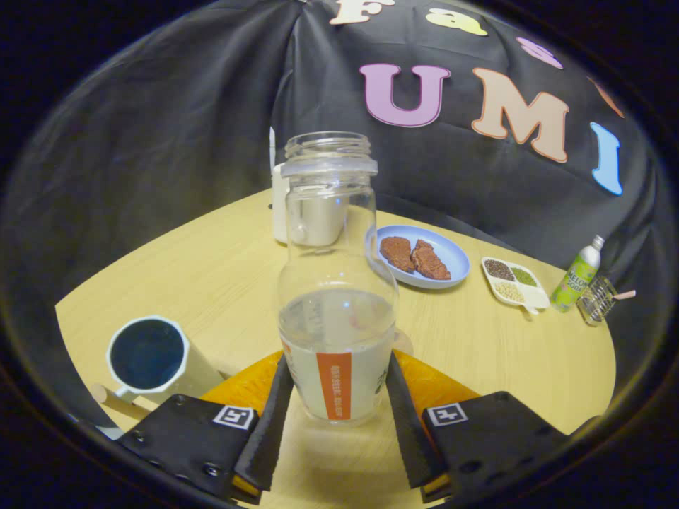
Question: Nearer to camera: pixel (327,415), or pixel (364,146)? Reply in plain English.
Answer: The closer one is pixel (364,146).

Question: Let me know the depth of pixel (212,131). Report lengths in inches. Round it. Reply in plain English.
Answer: Approximately 23 inches.

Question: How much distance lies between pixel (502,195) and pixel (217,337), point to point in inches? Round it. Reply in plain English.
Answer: Roughly 33 inches in a straight line.

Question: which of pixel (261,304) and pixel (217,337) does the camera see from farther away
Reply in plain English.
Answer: Pixel (261,304) is deeper.

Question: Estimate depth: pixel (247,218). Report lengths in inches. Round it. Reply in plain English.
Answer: Somewhere near 22 inches.

